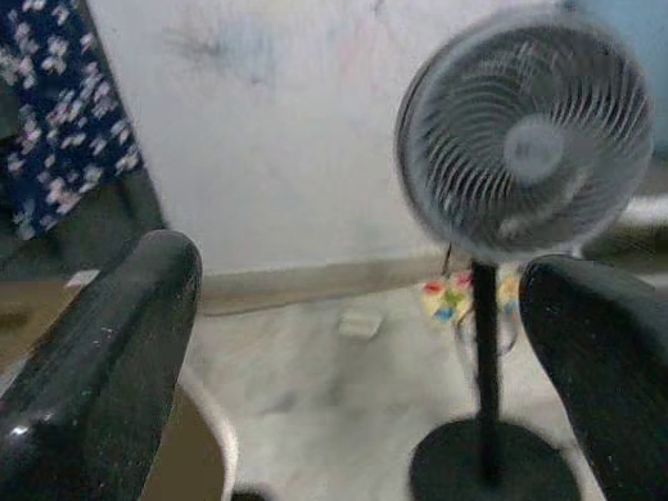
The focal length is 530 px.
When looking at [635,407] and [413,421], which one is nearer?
[635,407]

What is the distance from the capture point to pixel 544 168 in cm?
52.9

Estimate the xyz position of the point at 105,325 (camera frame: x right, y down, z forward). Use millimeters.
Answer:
(-29, 10, 66)

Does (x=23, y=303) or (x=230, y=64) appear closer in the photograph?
(x=23, y=303)

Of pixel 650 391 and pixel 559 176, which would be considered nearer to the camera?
pixel 650 391

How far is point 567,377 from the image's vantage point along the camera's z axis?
0.087m

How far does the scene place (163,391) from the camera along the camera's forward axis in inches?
3.28

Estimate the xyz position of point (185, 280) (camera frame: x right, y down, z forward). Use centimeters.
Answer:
(-2.6, 0.5, 9.0)

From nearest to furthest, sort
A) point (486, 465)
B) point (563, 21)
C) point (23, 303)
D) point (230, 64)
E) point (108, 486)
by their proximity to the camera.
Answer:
1. point (108, 486)
2. point (23, 303)
3. point (563, 21)
4. point (486, 465)
5. point (230, 64)

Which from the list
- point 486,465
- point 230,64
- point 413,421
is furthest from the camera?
point 230,64

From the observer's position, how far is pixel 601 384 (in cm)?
7.7

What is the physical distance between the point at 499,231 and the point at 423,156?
12.3 cm

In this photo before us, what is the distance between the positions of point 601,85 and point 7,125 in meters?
0.749

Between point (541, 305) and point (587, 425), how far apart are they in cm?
2.3

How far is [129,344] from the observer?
0.066m

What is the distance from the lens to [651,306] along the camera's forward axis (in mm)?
72

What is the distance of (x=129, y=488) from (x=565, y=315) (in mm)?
73

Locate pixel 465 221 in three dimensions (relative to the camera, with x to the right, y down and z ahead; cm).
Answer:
(14.1, -3.1, 56.0)

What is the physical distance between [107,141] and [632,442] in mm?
1111

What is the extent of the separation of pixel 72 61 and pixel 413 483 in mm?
986

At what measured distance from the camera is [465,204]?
0.554 m

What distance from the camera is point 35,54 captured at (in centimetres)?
89.9

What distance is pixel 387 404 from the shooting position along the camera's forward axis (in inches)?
42.07
